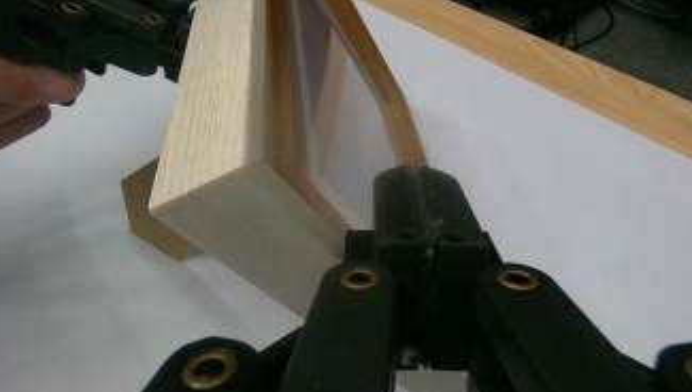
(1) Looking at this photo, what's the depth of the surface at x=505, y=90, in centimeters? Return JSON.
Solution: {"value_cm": 38.8}
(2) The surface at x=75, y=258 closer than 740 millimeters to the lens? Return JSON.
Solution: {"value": true}
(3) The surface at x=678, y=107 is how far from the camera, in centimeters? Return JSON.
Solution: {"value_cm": 38.3}
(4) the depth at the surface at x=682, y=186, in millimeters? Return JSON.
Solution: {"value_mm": 301}
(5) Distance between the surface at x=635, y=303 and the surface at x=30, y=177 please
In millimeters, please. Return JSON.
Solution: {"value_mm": 423}
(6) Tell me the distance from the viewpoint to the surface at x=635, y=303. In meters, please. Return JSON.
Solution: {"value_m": 0.250}
